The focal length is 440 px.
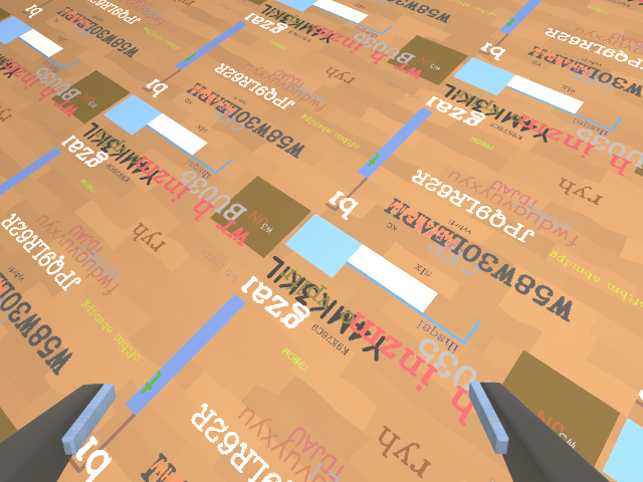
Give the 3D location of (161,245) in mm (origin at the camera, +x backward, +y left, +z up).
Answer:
(-268, 97, -3)

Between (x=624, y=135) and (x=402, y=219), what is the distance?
16.3 cm

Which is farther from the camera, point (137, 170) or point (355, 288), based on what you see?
point (137, 170)

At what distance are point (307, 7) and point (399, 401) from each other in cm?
34.1

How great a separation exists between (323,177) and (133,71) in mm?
195

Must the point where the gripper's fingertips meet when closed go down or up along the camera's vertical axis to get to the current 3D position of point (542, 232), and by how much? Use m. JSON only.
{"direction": "up", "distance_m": 0.041}

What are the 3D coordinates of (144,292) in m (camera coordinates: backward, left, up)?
(-0.252, 0.101, -0.029)

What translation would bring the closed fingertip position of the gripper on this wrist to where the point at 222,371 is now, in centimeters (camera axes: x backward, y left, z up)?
(-11.8, 4.3, -3.0)

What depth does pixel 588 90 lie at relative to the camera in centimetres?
31.6

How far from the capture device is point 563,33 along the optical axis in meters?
0.35

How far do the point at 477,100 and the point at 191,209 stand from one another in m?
0.21

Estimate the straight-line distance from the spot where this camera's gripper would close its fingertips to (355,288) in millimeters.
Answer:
140

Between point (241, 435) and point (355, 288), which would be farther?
point (355, 288)

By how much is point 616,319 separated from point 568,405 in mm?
55

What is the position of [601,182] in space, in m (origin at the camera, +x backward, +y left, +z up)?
(-0.273, -0.172, 0.036)

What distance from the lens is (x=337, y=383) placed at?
0.22 metres

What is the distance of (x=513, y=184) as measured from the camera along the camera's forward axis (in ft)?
0.91

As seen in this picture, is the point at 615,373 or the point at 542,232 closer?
the point at 615,373

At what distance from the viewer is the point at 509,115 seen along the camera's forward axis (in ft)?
1.01

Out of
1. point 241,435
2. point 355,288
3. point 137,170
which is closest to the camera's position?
point 241,435

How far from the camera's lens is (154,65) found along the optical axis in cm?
36.3

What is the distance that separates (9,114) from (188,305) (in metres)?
0.23

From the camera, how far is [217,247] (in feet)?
0.87

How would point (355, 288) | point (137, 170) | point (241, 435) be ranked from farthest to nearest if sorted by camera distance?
1. point (137, 170)
2. point (355, 288)
3. point (241, 435)

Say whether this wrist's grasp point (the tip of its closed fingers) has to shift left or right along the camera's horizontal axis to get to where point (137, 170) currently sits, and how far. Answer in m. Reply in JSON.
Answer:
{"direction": "left", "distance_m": 0.118}

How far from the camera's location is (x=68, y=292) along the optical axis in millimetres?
255

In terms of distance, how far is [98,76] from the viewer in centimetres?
36.0
